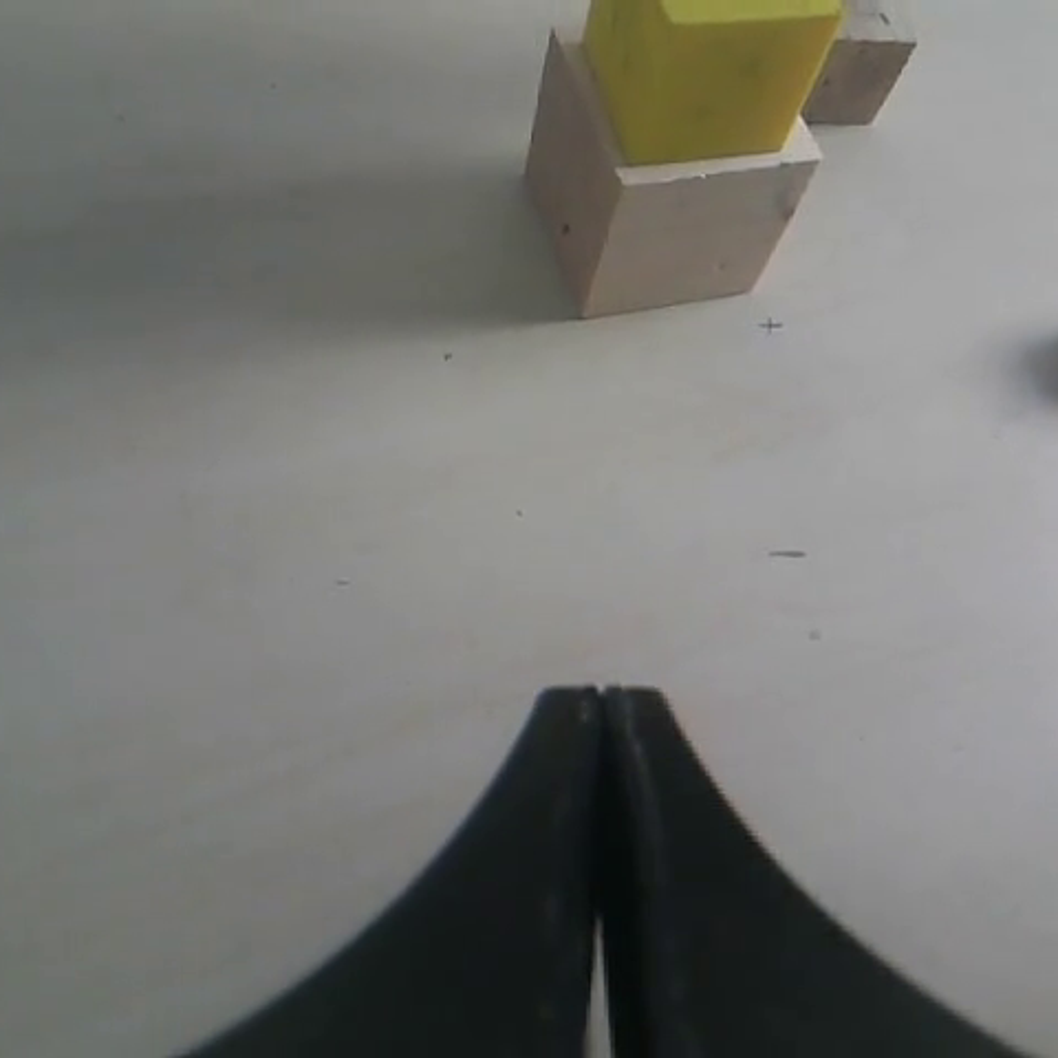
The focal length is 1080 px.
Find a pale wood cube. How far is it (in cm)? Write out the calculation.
Pixel: (651, 236)
Edges: (530, 160), (775, 249)
Apparent size = √((775 − 530)² + (249 − 160)²) = 261 px
Real size ≈ 10.7 cm
Depth = focal length × real size / apparent size = 1080 × 10.7 / 261 = 44.3 cm
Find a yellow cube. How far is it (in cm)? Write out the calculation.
Pixel: (704, 78)
Edges: (600, 82), (812, 82)
Apparent size = 812 − 600 = 212 px
Real size ≈ 7.2 cm
Depth = focal length × real size / apparent size = 1080 × 7.2 / 212 = 36.7 cm
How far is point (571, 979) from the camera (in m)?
0.069
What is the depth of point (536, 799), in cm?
9.0
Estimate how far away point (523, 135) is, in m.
0.482
